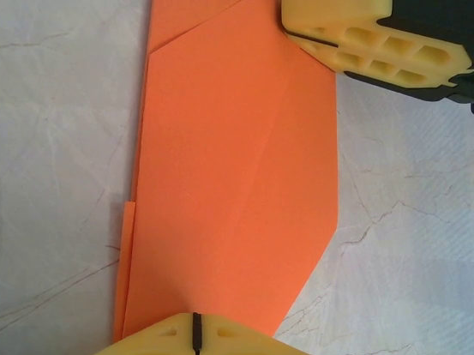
- Left of the end effector or right of it, where's the orange sheet at column 235, row 222?
- Right.
- How far in the gripper's pointing direction does the orange sheet at column 235, row 222 lie beyond the fingertips? Measure in inches.
- Roughly 1.1 inches.
